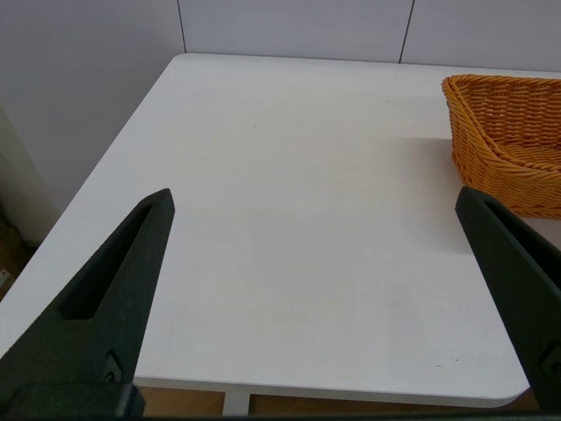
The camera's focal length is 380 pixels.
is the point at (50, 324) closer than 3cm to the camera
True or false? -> False.
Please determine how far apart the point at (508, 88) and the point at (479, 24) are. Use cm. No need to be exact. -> 25
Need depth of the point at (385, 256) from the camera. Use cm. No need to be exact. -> 36
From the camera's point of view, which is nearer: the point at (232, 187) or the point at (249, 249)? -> point at (249, 249)
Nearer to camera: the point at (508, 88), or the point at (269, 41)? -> point at (508, 88)
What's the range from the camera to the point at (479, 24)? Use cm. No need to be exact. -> 63
